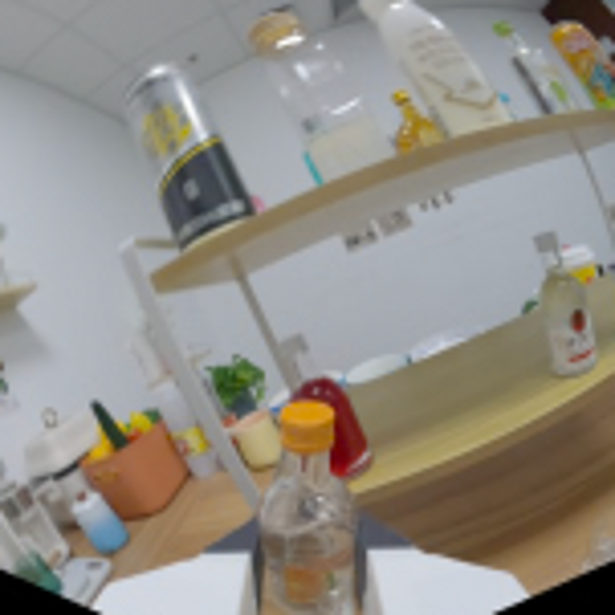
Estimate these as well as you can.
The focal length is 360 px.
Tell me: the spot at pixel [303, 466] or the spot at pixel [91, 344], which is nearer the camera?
spot at pixel [303, 466]
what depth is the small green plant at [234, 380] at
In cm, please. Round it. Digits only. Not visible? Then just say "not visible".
140
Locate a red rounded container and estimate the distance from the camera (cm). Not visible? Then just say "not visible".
[348, 433], 21cm
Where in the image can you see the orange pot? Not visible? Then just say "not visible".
[140, 470]
